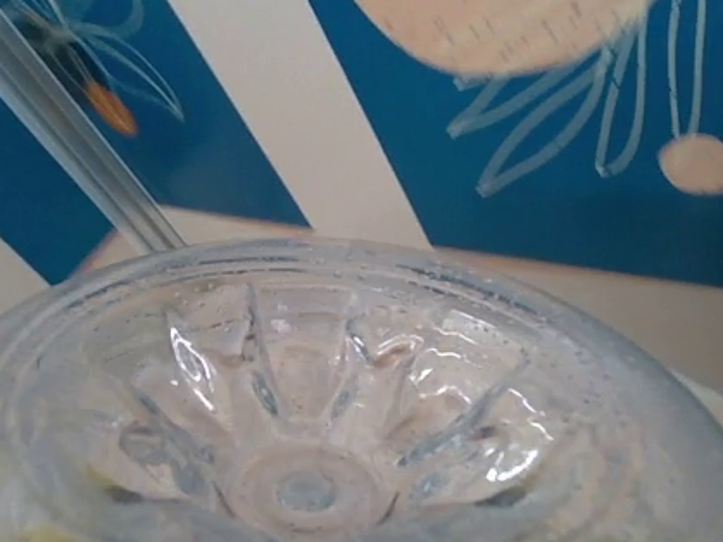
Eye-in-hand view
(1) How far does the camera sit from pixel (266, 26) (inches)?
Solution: around 16.5 inches
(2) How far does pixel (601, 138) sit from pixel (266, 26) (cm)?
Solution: around 20.8 centimetres
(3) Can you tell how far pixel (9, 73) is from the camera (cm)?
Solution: around 62.4 centimetres
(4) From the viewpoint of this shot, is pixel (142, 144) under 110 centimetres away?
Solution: yep
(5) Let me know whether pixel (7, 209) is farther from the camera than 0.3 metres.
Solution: yep
